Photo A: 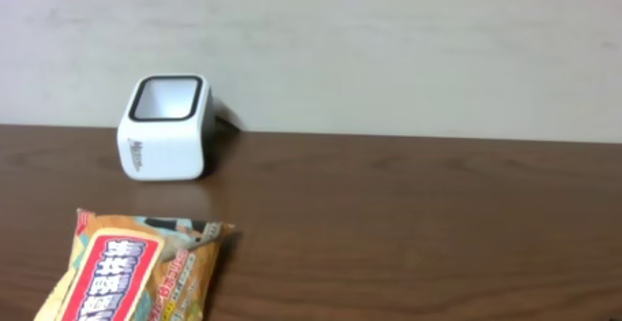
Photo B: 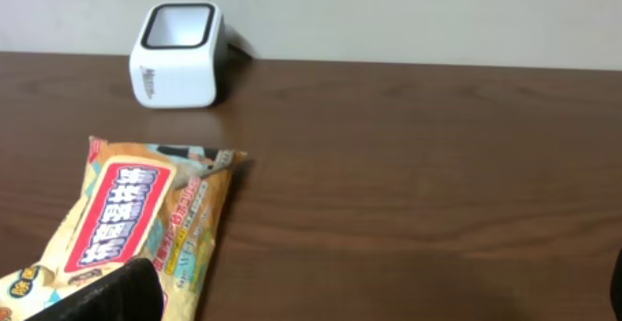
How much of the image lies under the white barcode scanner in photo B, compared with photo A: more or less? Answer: more
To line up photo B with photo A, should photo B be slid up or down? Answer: down
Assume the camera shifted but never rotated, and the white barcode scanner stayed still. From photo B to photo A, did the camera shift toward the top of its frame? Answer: yes
